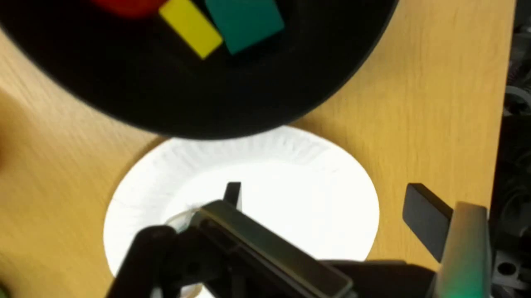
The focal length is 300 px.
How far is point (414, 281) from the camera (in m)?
0.087
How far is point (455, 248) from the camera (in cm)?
9.4
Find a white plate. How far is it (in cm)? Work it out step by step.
Location: (310, 199)
Edges: (108, 206), (375, 190)
Size in pixels = sqrt((375 - 108)^2 + (206 - 190)^2) = 267 px
Physical size ≈ 21.7 cm
Distance = focal length * physical size / size in pixels = 300 * 21.7 / 267 = 24.4 cm
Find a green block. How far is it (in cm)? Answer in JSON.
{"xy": [247, 19], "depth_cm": 17.5}
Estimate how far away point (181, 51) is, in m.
0.194
